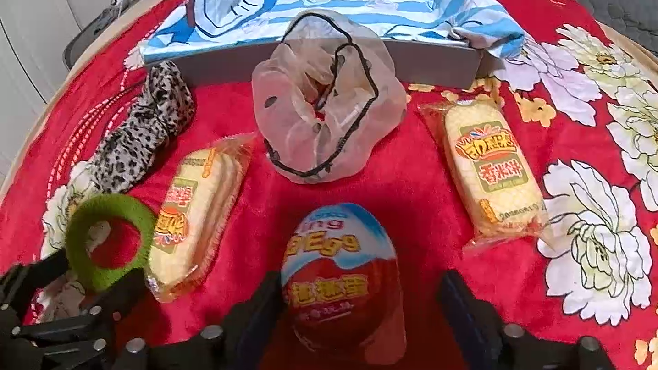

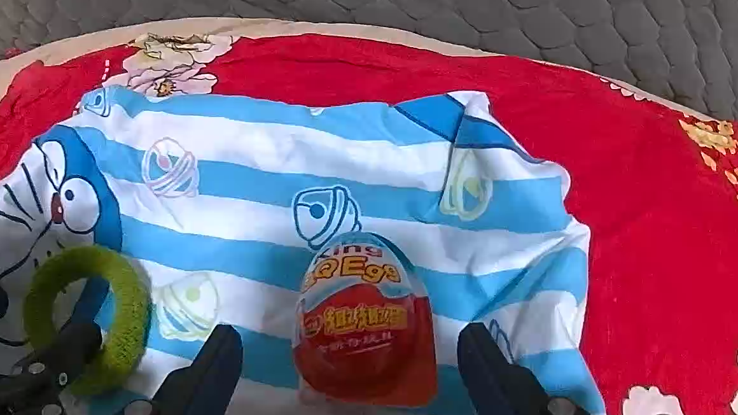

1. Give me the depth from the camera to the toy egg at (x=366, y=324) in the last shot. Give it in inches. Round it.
About 5 in
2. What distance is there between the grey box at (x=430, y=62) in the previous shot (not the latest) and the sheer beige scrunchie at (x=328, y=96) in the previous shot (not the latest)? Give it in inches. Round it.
About 3 in
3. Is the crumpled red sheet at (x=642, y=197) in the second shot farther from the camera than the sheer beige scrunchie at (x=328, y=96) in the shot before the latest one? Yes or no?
Yes
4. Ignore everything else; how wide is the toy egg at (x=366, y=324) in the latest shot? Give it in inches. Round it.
About 2 in
